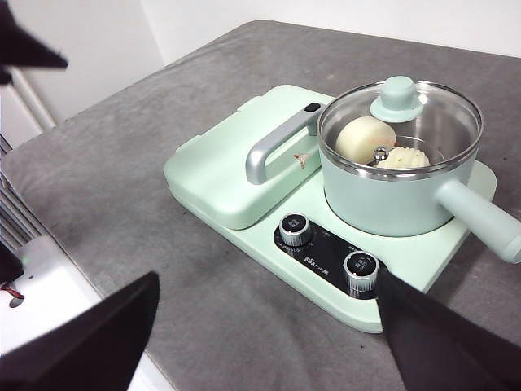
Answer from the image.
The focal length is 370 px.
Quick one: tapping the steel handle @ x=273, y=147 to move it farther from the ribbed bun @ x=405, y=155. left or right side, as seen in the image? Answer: Right
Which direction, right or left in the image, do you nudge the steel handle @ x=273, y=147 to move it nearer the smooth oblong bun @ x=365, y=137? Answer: Right
